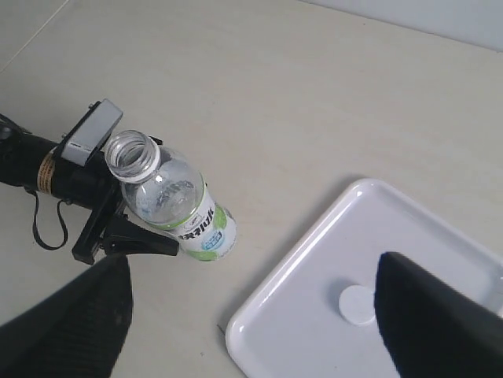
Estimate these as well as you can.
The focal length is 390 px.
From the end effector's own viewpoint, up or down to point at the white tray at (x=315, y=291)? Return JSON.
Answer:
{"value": "down"}
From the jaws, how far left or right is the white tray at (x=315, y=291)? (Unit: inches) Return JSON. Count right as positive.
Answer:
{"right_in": 2.9}
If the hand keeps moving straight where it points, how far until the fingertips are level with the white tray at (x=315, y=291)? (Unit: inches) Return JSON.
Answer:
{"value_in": 10.2}
